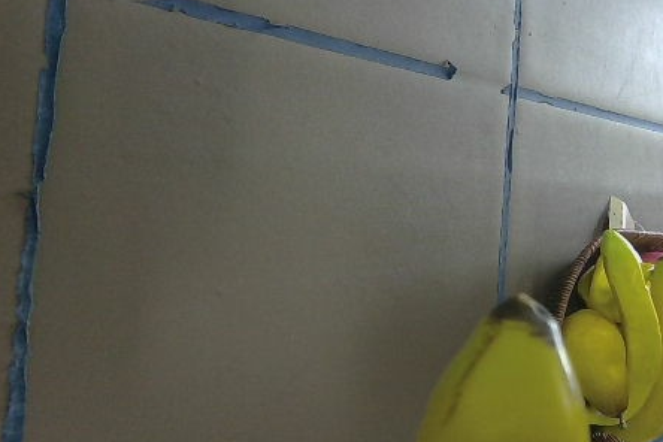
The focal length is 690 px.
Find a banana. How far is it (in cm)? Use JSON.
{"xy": [505, 433], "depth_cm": 14.1}
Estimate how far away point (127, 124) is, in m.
0.369
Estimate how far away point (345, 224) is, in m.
0.487
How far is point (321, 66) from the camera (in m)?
0.469
